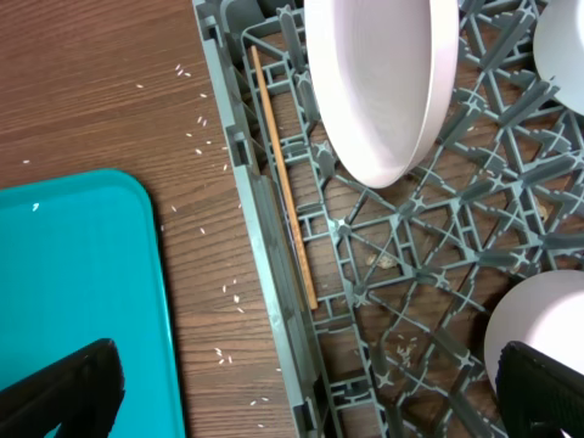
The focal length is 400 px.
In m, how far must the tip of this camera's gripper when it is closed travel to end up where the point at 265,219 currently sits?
0.193

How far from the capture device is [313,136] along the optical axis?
0.359 metres

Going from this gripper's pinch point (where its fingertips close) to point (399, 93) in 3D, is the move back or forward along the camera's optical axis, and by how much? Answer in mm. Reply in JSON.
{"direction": "forward", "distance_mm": 151}

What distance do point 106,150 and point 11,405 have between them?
14.74 inches

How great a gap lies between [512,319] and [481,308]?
2.03 inches

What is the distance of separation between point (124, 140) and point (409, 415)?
36.5 centimetres

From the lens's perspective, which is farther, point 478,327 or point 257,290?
point 257,290

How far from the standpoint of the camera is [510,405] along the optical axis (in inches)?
3.46

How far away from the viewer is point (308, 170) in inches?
13.87

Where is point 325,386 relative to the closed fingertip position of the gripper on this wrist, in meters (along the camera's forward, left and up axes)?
(0.228, -0.024, -0.103)

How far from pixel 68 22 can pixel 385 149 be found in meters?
0.369

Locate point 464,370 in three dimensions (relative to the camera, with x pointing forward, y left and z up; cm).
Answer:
(32.2, -14.4, -12.6)

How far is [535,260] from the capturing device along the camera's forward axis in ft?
1.016

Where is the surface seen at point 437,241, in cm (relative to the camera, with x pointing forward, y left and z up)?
(32.8, -12.3, -1.9)

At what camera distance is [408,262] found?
1.093ft

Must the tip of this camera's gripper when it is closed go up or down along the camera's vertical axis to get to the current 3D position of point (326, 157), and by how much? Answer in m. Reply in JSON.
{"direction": "up", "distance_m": 0.079}

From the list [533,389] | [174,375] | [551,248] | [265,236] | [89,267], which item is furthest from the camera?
[89,267]

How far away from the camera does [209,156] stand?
1.247 feet

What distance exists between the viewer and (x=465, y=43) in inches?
13.18

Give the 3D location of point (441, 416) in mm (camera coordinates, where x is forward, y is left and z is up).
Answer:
(319, -123, -163)

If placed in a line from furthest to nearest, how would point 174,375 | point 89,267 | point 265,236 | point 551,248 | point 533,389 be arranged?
point 89,267 > point 174,375 > point 551,248 > point 265,236 > point 533,389

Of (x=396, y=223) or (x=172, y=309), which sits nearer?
(x=396, y=223)

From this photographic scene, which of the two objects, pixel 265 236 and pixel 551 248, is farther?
pixel 551 248

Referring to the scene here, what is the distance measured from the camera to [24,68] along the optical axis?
16.61 inches

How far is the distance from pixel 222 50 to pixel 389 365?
0.287 m

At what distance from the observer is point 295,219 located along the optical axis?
0.335 m

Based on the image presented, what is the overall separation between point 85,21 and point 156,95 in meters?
0.117
